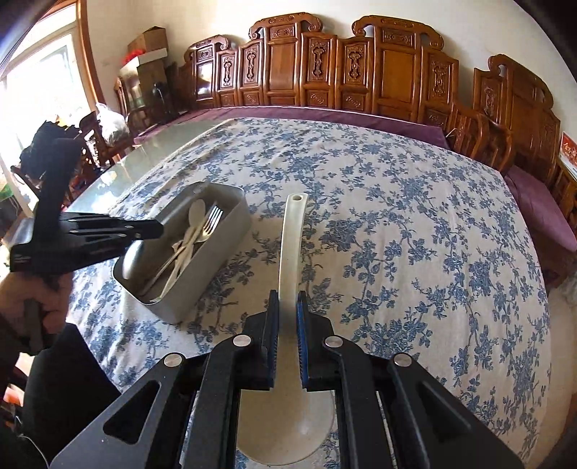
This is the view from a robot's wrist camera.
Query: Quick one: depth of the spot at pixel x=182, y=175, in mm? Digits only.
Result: 478
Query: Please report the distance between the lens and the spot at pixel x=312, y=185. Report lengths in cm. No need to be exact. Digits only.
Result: 39
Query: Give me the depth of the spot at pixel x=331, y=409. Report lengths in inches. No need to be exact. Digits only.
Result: 7
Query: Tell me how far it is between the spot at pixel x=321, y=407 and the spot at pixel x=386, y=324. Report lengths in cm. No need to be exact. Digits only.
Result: 11
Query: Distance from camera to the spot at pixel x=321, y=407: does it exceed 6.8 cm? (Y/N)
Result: Y
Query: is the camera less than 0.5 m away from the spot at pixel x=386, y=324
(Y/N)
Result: Y
